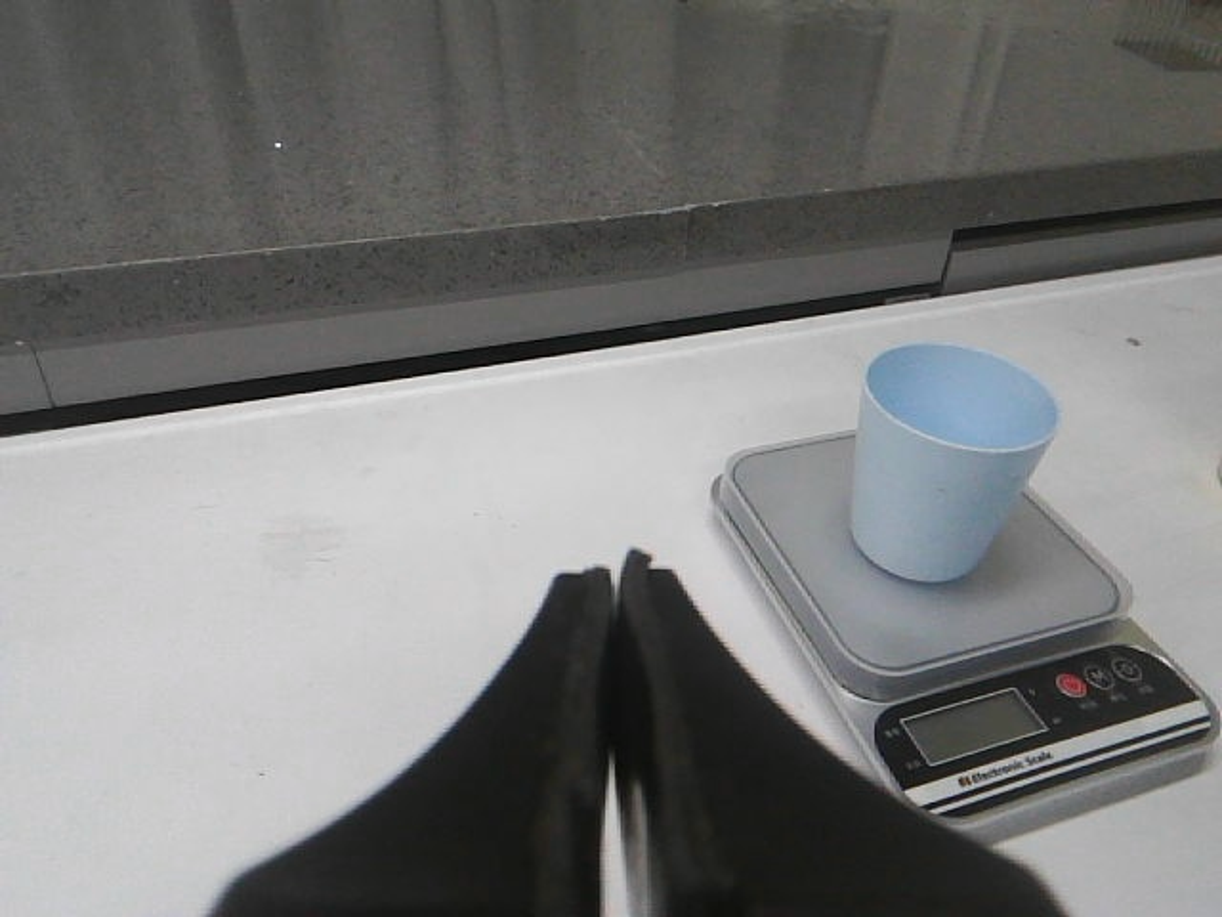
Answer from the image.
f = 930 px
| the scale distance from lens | 38 centimeters |
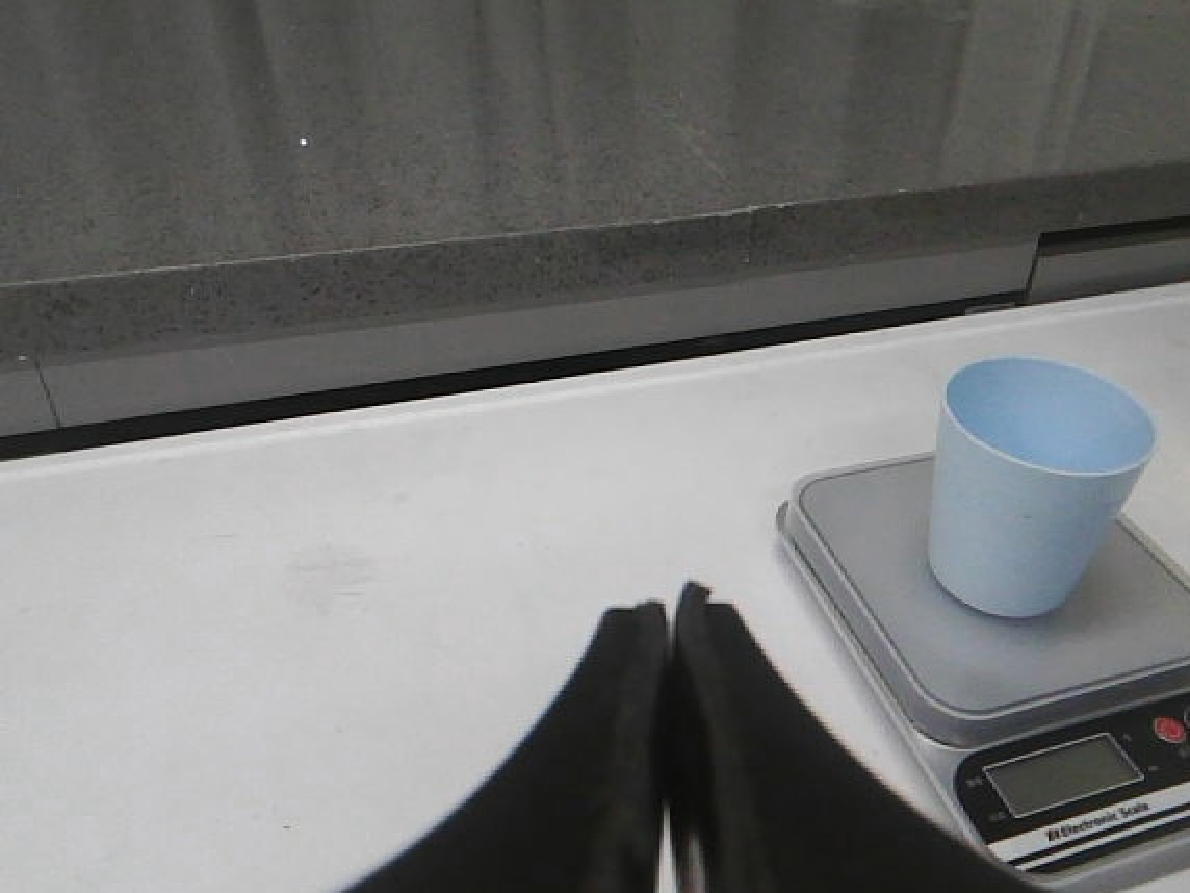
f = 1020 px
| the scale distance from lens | 38 centimeters |
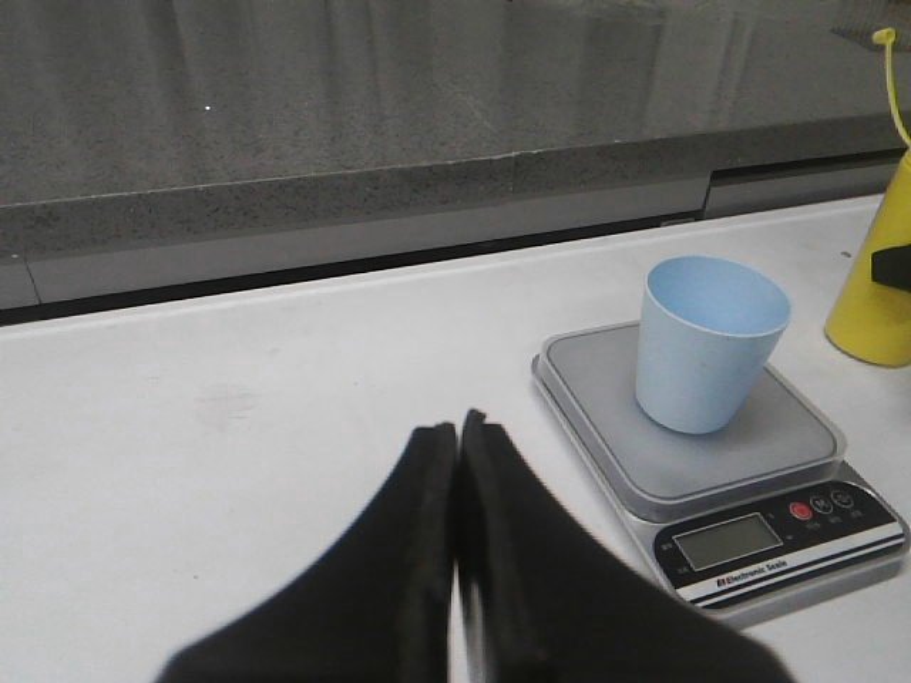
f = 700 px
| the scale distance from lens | 38 centimeters |
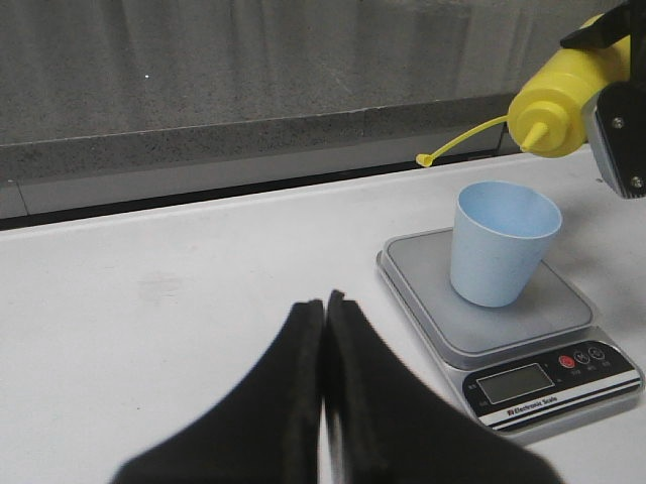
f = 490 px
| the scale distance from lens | 38 centimeters |
